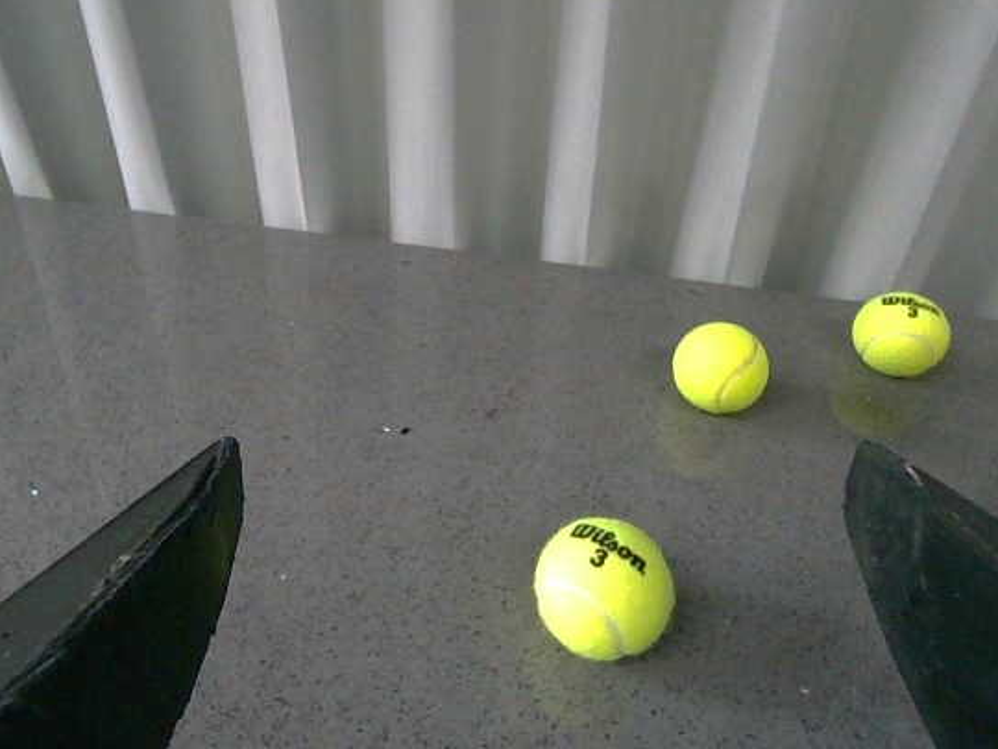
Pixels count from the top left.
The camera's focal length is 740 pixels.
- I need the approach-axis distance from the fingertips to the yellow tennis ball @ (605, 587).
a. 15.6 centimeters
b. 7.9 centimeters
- a. 15.6 centimeters
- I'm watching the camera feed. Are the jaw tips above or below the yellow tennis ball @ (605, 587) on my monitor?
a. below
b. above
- b. above
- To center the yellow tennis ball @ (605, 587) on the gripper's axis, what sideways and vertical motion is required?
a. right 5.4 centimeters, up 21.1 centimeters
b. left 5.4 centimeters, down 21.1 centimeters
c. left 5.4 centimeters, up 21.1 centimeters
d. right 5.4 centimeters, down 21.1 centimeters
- d. right 5.4 centimeters, down 21.1 centimeters
